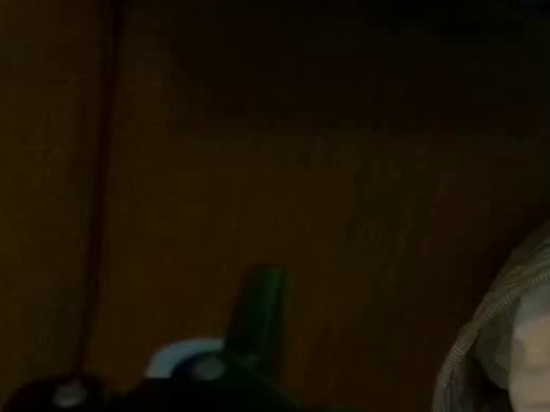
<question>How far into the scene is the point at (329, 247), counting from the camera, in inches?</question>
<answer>Estimated at 30.3 in.</answer>
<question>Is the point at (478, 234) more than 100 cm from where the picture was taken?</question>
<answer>nope</answer>
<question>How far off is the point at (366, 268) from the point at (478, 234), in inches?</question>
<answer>Looks like 4.6 in.</answer>
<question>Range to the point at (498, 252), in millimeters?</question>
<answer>The depth is 758 mm.</answer>
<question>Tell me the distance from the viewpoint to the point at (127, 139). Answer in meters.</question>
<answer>Somewhere near 0.772 m.</answer>
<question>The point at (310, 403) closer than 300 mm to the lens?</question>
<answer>nope</answer>
